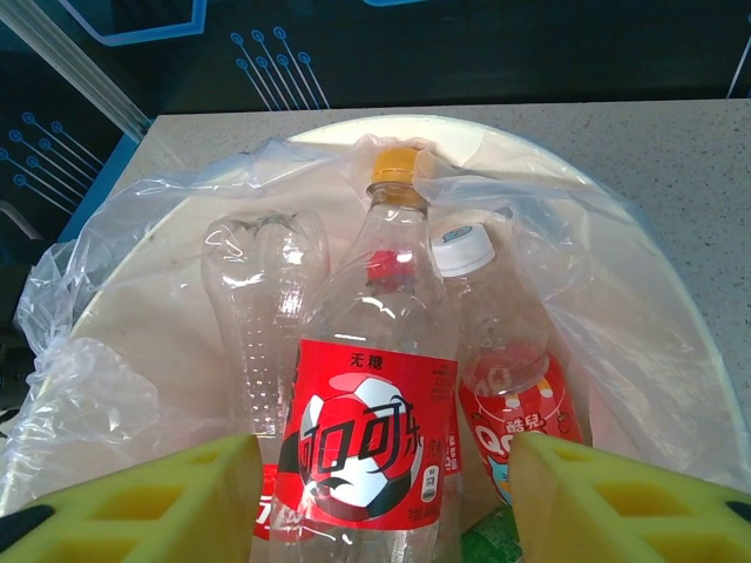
Is the red label seen at (364, 456) beyond where the jaws end up after a 2cm advance along their pointing direction?
Yes.

Would the bottle seen at (358, 492) remain out ahead of the end effector after it moves 7cm forward?
No.

Hey, is the hand aimed at the bottle seen at (358, 492) to within about 3cm?
No.

